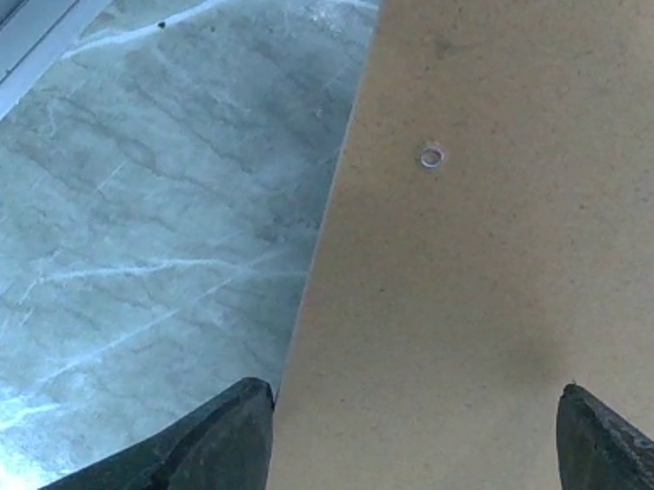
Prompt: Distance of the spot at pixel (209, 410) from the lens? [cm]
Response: Somewhere near 12 cm.

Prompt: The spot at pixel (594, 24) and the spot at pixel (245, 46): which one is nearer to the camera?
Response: The spot at pixel (594, 24) is nearer the lens.

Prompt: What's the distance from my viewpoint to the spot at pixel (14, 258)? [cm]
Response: I'd estimate 22 cm.

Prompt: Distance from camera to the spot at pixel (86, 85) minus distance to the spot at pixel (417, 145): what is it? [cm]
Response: 7 cm more distance.

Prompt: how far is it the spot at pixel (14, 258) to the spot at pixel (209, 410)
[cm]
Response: That's roughly 12 cm.

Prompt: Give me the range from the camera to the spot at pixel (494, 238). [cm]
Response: About 16 cm from the camera.

